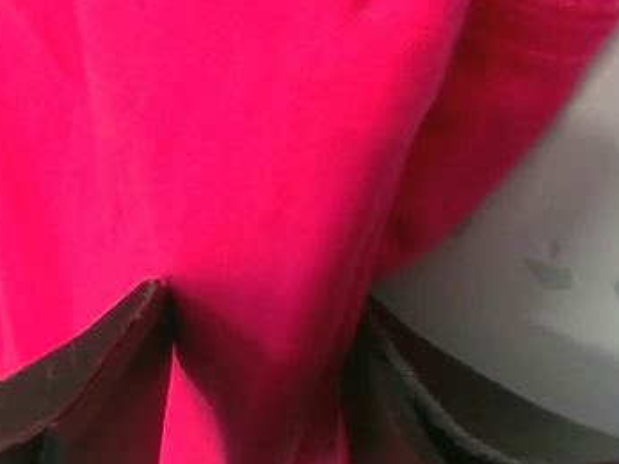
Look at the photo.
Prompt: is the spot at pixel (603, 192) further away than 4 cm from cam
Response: Yes

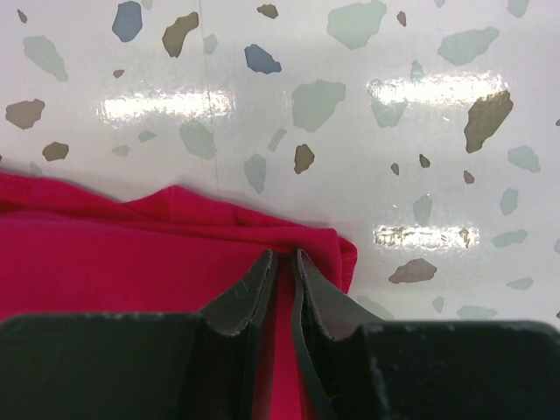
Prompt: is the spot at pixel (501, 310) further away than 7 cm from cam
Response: Yes

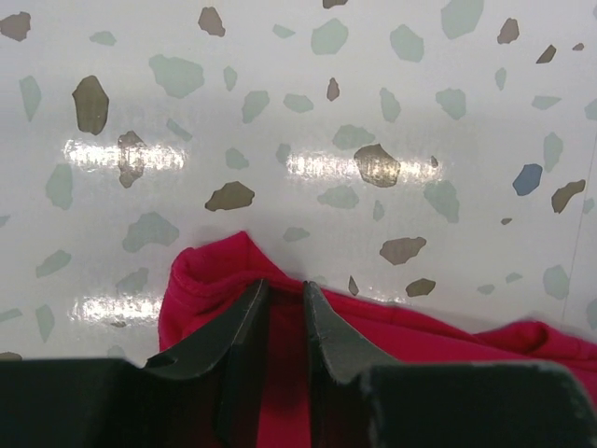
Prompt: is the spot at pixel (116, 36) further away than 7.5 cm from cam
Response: Yes

